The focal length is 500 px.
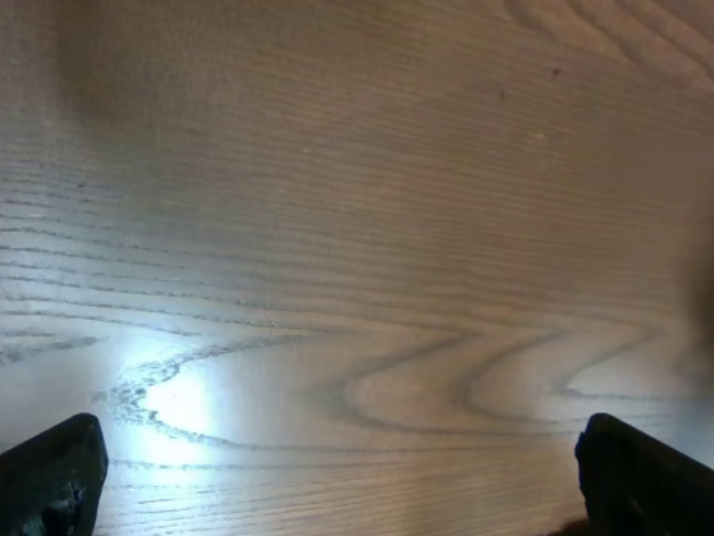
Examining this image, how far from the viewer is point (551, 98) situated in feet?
0.96

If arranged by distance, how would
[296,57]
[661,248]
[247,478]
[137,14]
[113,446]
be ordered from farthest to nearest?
[661,248], [247,478], [113,446], [296,57], [137,14]

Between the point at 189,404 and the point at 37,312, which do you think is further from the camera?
the point at 189,404

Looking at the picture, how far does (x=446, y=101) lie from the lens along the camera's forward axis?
0.861ft

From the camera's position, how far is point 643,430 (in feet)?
1.50

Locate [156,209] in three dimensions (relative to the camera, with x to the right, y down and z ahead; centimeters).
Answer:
(-9.0, -2.6, 21.8)

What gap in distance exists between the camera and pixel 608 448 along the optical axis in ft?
0.28

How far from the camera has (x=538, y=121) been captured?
292 millimetres

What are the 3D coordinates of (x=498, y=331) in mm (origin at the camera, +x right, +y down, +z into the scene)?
(95, 42, 336)

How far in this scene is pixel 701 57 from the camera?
333 mm

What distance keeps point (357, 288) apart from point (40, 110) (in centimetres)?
17.0

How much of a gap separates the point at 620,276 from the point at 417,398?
179 mm

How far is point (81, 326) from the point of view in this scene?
22.0 cm

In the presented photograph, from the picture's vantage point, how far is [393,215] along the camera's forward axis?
27.2cm

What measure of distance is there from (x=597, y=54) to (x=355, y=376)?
0.783 feet

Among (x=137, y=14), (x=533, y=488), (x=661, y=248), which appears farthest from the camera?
(x=533, y=488)

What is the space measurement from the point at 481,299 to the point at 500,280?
17mm

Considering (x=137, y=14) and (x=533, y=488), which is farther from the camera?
(x=533, y=488)

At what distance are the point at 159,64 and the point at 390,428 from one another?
0.817 ft

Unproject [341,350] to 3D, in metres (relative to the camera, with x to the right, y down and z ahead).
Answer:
(-0.009, 0.048, 0.287)

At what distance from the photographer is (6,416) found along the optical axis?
0.22m

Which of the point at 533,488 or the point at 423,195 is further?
the point at 533,488

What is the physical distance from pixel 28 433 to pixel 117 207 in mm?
117
